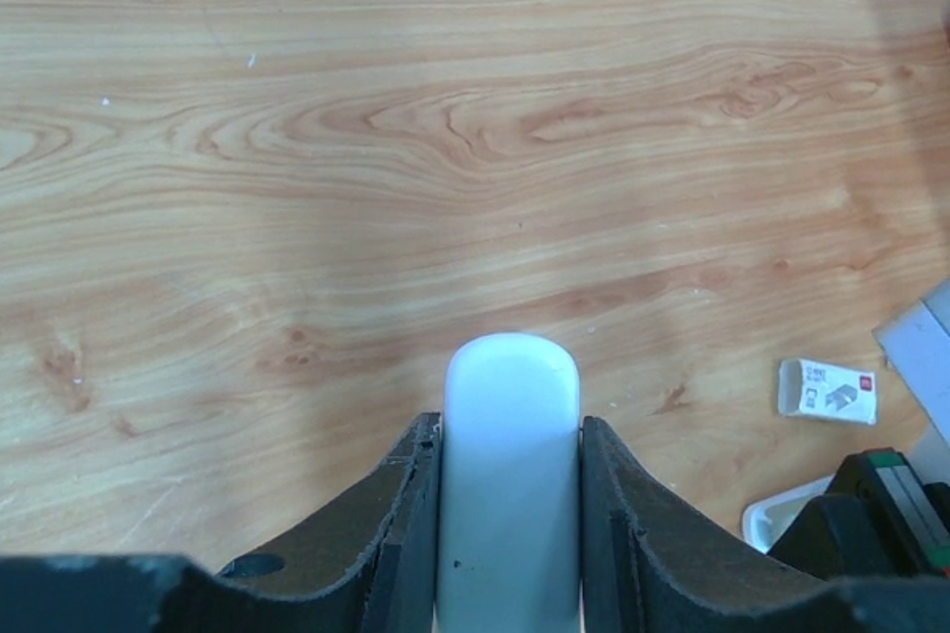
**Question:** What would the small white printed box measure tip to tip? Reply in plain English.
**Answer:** That's around 5.9 cm.

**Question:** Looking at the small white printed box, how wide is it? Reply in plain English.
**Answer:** About 3.1 cm across.

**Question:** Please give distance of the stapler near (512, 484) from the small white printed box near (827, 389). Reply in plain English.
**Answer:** My estimate is 31.2 cm.

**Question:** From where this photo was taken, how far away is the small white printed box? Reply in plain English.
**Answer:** 38.5 cm or so.

